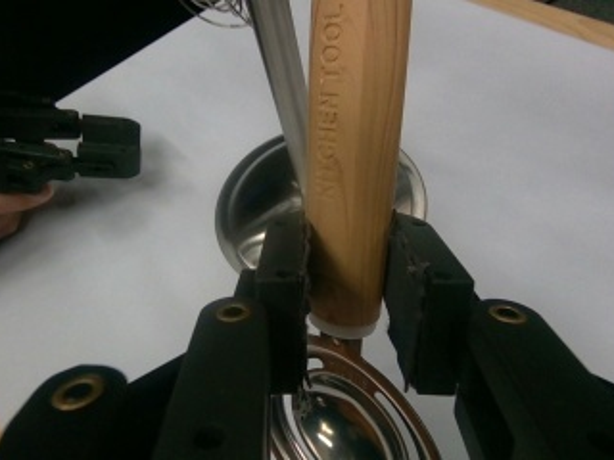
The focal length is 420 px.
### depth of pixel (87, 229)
321 millimeters

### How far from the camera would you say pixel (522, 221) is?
265 millimeters

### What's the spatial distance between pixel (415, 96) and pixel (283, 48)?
181 millimeters

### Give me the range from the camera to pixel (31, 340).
276 millimeters

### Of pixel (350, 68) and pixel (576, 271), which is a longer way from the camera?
pixel (576, 271)

